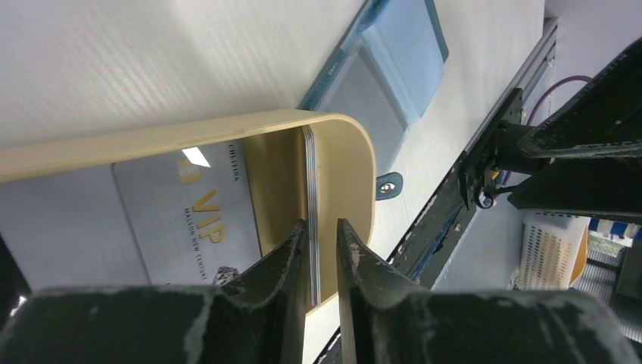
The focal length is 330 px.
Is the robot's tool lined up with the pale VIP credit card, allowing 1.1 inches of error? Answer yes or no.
No.

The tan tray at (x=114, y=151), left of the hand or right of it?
left

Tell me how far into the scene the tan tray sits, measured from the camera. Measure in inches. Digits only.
3.7

